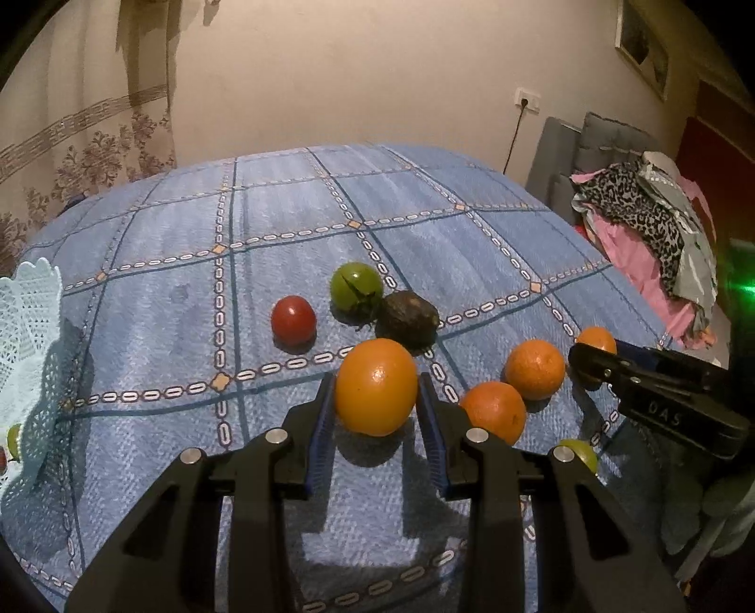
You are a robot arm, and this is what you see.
If a tool sweeps the dark wrinkled fruit located at (410, 319) leftward in the camera image, does the dark wrinkled fruit located at (410, 319) get closer to the red tomato located at (293, 321)?
(a) yes
(b) no
a
If someone named the wrong side of the dark wrinkled fruit located at (410, 319) for the red tomato located at (293, 321) from the camera's view, which side would the error say: right or left?
(a) left
(b) right
b
